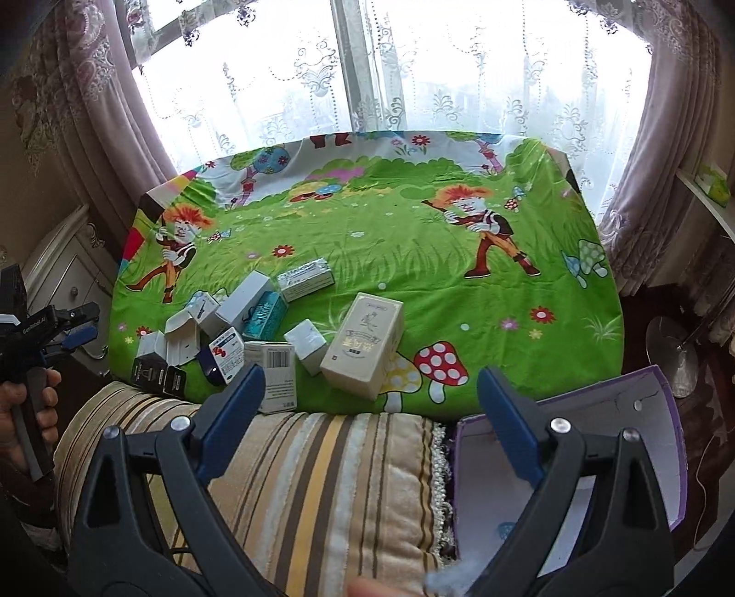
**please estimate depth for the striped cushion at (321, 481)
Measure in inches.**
6.4 inches

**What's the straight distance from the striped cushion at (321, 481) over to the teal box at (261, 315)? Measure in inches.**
8.6 inches

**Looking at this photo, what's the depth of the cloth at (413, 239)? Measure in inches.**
17.0 inches

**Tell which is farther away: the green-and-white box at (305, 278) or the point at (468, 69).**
The point at (468, 69)

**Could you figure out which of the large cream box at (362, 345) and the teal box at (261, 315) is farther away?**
The teal box

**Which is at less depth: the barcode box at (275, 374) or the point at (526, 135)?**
The barcode box at (275, 374)

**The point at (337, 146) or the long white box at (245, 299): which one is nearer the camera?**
The long white box at (245, 299)

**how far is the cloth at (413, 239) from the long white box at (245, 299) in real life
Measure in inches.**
10.3 inches

